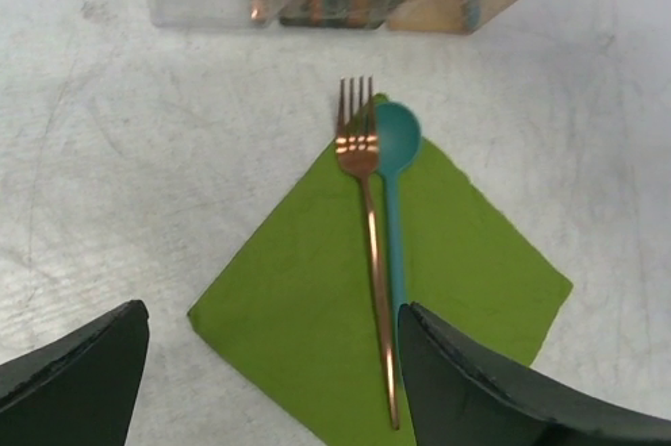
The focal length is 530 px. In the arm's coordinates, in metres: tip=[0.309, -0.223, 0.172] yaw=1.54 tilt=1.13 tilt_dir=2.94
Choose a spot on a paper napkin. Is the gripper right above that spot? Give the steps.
Paper napkin: at (295, 287)
Where the gripper would land: (190, 338)
Offset right in the image ≈ 0.060 m
Offset up in the image ≈ 0.032 m
Image right, in the arm's axes = (cos(yaw), sin(yaw)) = (cos(1.54), sin(1.54)) = (0.031, 1.000)
Image up, in the arm's axes = (-sin(yaw), cos(yaw)) = (-1.000, 0.031)
Move = offset right × image right + offset up × image up = 0.060 × (0.031, 1.000) + 0.032 × (-1.000, 0.031) = (-0.030, 0.061) m
Goal = tip + move = (0.309, -0.223) + (-0.030, 0.061) = (0.279, -0.162) m
Distance to move = √((-0.030)² + 0.061²) = 0.068 m
Lined up (within 0.02 m)? 0.068 ≥ 0.02, so no
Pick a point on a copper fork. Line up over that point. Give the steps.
Copper fork: at (357, 145)
Where the gripper would land: (190, 338)
Offset right in the image ≈ 0.096 m
Offset up in the image ≈ 0.122 m
Image right, in the arm's axes = (cos(yaw), sin(yaw)) = (cos(1.54), sin(1.54)) = (0.031, 1.000)
Image up, in the arm's axes = (-sin(yaw), cos(yaw)) = (-1.000, 0.031)
Move = offset right × image right + offset up × image up = 0.096 × (0.031, 1.000) + 0.122 × (-1.000, 0.031) = (-0.119, 0.100) m
Goal = tip + move = (0.309, -0.223) + (-0.119, 0.100) = (0.190, -0.123) m
Distance to move = √((-0.119)² + 0.100²) = 0.155 m
Lined up before moving (within 0.02 m)? 0.155 ≥ 0.02, so no
